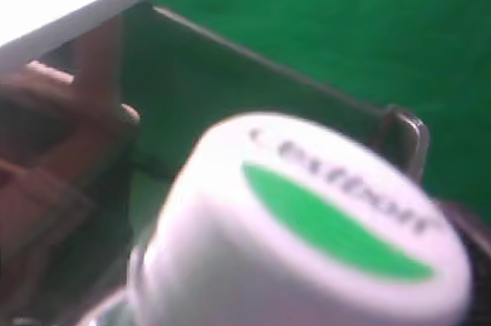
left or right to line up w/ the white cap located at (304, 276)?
Right.
